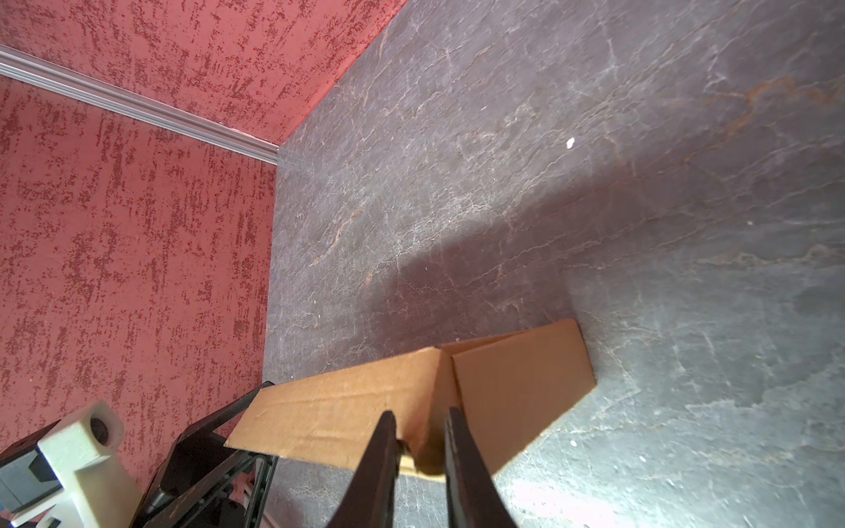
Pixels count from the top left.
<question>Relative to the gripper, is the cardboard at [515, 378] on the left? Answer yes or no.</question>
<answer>No</answer>
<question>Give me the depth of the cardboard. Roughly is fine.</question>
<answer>Around 13 centimeters</answer>
